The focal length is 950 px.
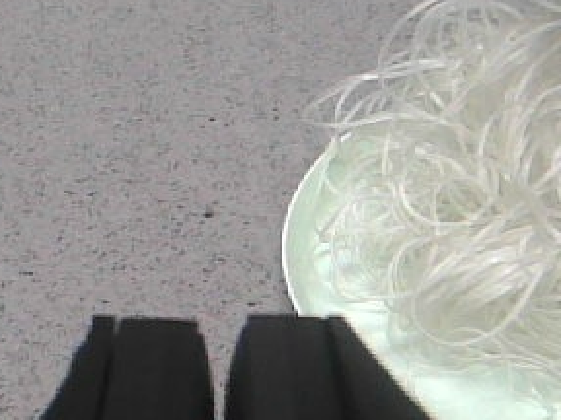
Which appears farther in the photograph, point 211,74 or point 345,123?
point 211,74

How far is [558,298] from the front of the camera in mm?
313

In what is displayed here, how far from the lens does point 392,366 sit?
354mm

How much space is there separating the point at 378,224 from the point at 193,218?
0.330 ft

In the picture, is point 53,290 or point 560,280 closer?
point 560,280

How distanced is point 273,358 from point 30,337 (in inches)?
11.69

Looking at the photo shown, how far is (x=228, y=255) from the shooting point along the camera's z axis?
0.41m

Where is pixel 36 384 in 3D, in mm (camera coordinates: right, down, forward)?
(-94, 67, 367)

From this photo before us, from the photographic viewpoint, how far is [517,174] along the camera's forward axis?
0.33 meters

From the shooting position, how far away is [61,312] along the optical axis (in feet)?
1.28

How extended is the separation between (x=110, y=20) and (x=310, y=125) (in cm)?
15.0

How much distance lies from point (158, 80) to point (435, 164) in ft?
0.64

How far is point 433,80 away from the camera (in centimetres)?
36.6

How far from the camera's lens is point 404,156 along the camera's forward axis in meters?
0.36

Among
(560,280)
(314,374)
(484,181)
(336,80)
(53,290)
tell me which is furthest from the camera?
(336,80)

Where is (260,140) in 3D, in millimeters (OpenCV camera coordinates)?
(-10, -33, 456)

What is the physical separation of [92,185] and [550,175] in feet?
0.70

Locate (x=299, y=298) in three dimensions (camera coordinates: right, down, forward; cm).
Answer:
(0.7, 3.4, 36.7)

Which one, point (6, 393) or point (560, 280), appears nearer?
point (560, 280)

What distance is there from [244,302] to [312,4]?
0.697ft

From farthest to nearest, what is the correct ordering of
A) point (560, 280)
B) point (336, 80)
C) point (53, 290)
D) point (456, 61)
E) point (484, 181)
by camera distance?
point (336, 80) → point (53, 290) → point (456, 61) → point (484, 181) → point (560, 280)

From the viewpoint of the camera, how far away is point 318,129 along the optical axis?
46.0 cm

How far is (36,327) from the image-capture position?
15.21 inches
